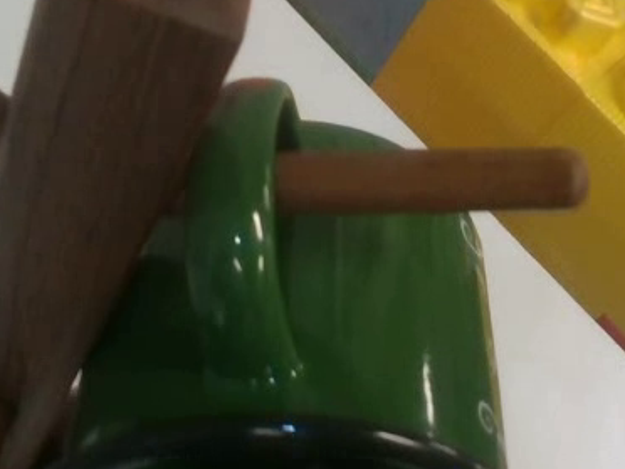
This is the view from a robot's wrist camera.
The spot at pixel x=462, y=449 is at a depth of 0.156 metres.
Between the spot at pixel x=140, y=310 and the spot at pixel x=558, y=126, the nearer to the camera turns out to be the spot at pixel x=140, y=310.
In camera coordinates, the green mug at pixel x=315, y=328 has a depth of 0.156 metres.
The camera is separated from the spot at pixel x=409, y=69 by 0.904 metres.
